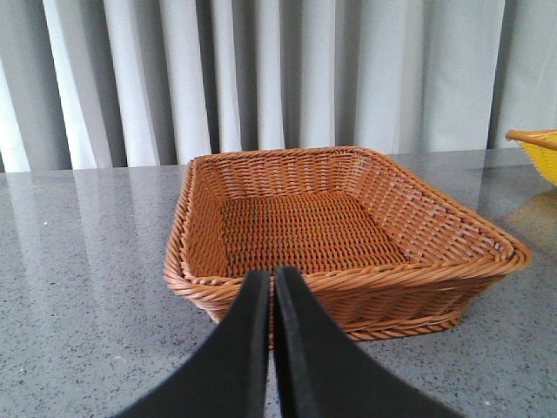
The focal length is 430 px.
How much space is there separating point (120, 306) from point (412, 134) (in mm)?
618

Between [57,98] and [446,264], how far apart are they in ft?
2.259

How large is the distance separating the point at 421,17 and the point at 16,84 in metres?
0.658

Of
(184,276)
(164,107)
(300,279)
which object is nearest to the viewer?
(300,279)

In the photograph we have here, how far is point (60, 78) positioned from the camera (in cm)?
67.8

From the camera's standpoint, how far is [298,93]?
0.742m

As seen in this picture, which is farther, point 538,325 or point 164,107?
point 164,107

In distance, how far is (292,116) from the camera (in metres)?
0.760

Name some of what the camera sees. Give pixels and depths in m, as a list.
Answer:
- brown woven wicker basket (208,284): 0.247 m
- grey speckled stone-look desk (79,287): 0.373 m

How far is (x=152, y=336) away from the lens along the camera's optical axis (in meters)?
0.309

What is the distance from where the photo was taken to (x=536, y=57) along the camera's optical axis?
0.725 meters

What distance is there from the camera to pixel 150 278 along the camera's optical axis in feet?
1.263

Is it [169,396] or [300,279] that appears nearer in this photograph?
[169,396]

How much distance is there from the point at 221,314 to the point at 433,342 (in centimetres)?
15.0

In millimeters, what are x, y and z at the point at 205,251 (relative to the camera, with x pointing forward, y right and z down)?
(347, -60, 50)

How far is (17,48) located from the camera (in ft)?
2.168

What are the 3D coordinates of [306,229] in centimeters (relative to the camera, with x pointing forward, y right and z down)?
(46.0, 3.0, 4.3)

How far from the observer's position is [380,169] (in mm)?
507
